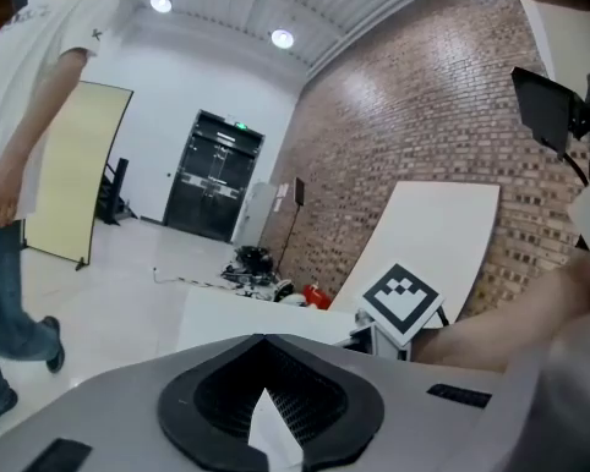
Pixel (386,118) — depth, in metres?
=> 2.010 metres
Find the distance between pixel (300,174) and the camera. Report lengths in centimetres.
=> 358.7 centimetres
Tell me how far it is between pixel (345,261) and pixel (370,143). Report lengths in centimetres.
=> 147.7 centimetres
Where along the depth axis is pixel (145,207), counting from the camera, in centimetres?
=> 372.5 centimetres
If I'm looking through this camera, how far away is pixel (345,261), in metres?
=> 2.034 metres
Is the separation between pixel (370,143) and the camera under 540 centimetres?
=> yes
